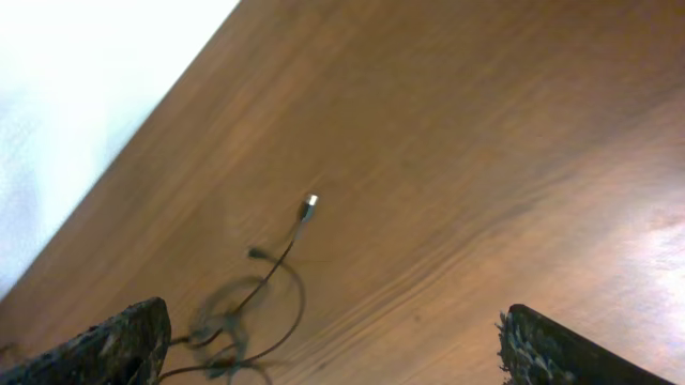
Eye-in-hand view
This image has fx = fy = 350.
[request] Need depth of the point at (431,234) from the camera. Say it as you would aloud.
[reply] three hundred eighty-eight millimetres
[request] From the camera, how far is the point at (65,185)? Say it as you would aloud.
[reply] four hundred ninety-eight millimetres
[request] What's the distance from my viewpoint to the point at (547,33)? Say it as you would aloud.
[reply] three hundred forty-nine millimetres
[request] Which of these two is further from the camera: the point at (236,182), the point at (507,70)?
[reply] the point at (236,182)
